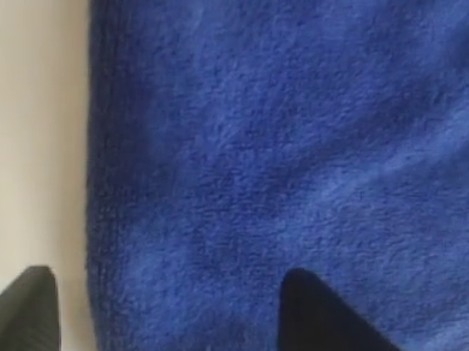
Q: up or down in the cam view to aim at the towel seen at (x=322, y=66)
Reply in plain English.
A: In the wrist camera frame, the gripper points at the towel by going up.
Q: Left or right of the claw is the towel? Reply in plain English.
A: The towel lies to the gripper's right.
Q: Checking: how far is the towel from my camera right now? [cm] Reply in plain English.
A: The towel is at a depth of 12.5 cm.
